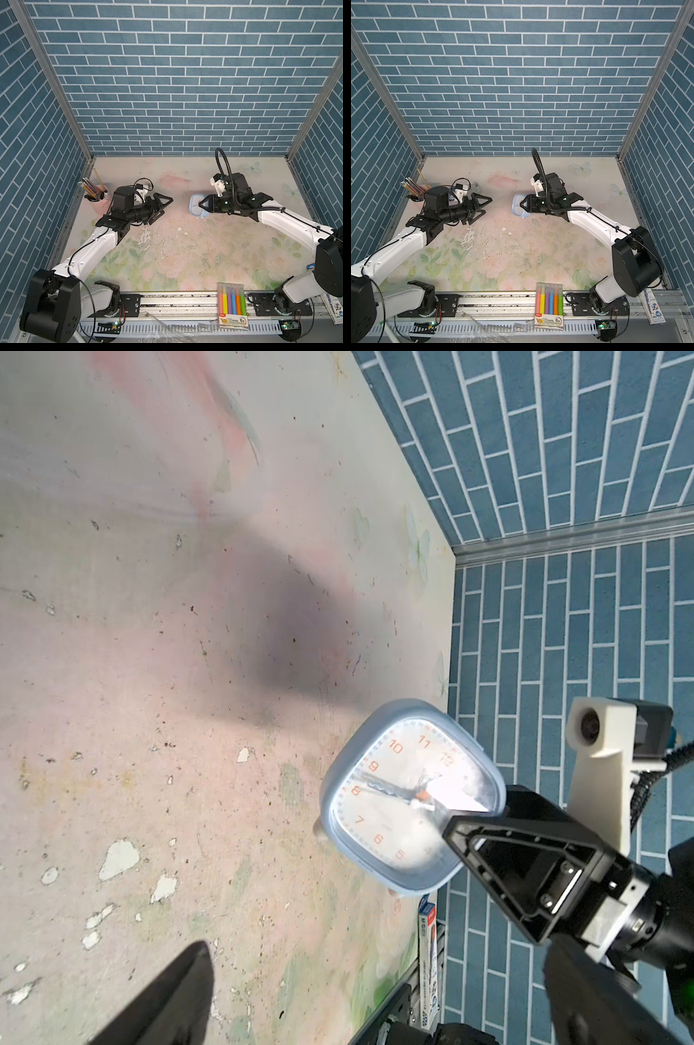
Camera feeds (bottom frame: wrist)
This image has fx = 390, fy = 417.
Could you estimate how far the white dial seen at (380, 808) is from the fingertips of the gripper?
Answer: 12.5 centimeters
